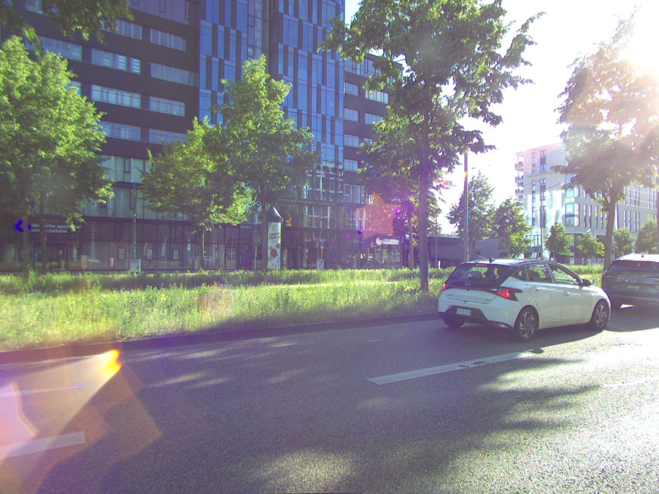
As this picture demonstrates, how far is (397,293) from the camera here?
9.65 meters

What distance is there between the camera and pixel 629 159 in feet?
48.7

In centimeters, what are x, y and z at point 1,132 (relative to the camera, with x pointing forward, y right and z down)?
(1415, -1170, -391)

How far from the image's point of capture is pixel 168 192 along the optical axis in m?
29.8

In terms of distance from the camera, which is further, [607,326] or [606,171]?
[606,171]

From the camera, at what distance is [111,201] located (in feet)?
129

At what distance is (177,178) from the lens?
30.1 m

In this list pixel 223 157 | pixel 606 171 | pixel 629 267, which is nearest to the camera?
pixel 629 267

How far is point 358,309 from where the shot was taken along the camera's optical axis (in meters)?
8.82

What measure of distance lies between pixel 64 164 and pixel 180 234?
26829 millimetres

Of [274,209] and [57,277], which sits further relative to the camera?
[274,209]

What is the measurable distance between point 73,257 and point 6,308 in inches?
1426

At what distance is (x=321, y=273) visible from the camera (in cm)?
2148

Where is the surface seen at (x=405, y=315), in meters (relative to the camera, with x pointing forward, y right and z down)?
(9.11, 1.69, 1.48)

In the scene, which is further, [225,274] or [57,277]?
[225,274]

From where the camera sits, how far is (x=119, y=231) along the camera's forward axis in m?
39.5

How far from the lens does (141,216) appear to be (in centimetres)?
4033

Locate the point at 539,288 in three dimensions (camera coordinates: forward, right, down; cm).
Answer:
(761, 388, 74)

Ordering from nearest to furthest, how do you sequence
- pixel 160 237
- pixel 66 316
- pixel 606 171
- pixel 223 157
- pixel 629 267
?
pixel 66 316, pixel 629 267, pixel 606 171, pixel 223 157, pixel 160 237

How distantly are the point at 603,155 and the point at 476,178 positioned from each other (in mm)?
31648

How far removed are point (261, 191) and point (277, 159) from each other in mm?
1720

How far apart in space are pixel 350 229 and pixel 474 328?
4629cm

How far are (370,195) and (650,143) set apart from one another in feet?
49.9
